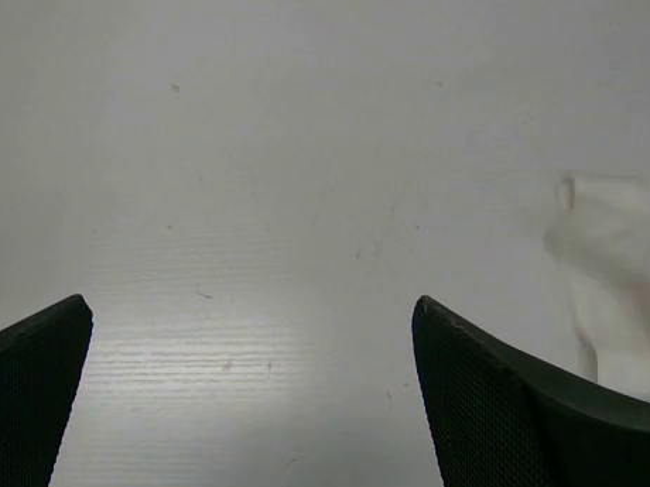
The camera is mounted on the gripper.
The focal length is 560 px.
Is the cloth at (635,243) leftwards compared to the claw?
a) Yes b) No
b)
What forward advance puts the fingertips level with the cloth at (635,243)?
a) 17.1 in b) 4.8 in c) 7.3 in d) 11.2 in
c)
